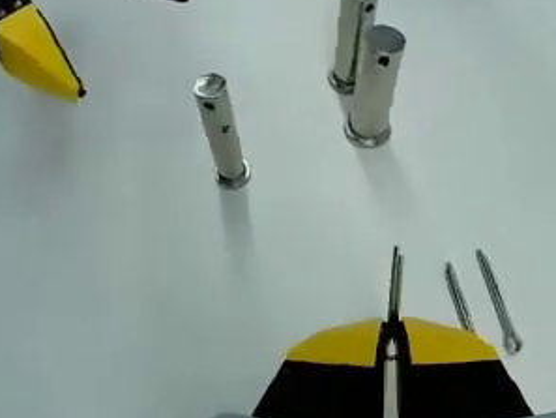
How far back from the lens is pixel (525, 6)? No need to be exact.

Pixel (525, 6) sits about 0.27 m away.

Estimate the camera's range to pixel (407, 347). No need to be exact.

I'd say 0.10 m.

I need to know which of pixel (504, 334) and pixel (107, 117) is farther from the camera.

Pixel (107, 117), I'd say.

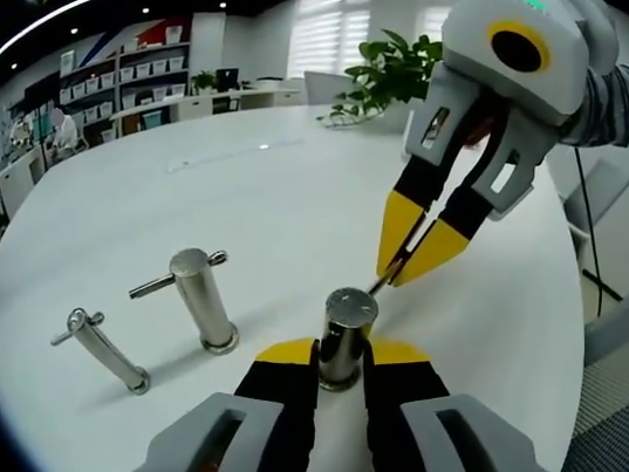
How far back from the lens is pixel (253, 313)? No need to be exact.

Pixel (253, 313) sits about 0.16 m away.

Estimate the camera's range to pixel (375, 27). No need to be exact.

I'd say 2.20 m.

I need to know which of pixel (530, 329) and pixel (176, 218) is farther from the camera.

Pixel (176, 218), I'd say.

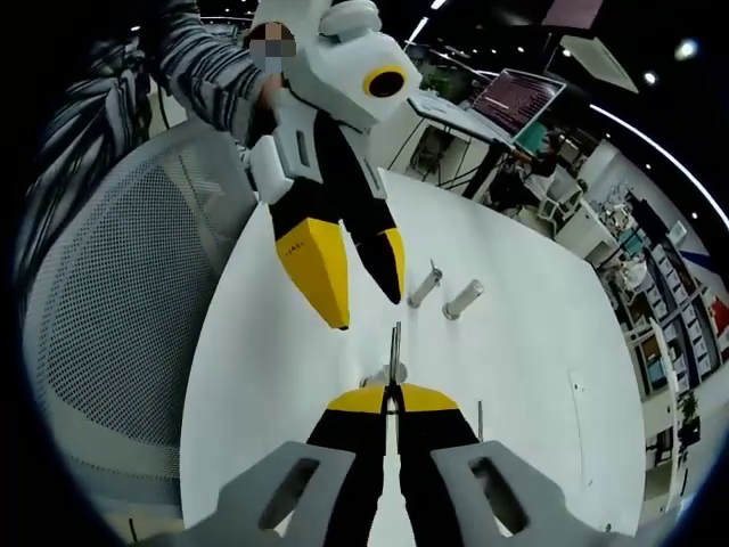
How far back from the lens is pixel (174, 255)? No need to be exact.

Pixel (174, 255) sits about 0.20 m away.

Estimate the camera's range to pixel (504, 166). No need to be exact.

I'd say 1.98 m.

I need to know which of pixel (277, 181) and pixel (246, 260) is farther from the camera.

Pixel (246, 260), I'd say.

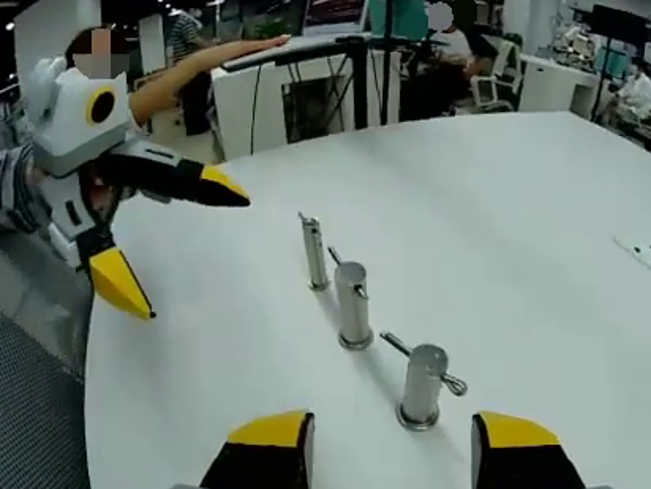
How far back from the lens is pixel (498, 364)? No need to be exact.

Pixel (498, 364) sits about 0.20 m away.

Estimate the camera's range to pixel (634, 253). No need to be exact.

I'd say 0.27 m.

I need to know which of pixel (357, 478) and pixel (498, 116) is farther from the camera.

Pixel (498, 116), I'd say.

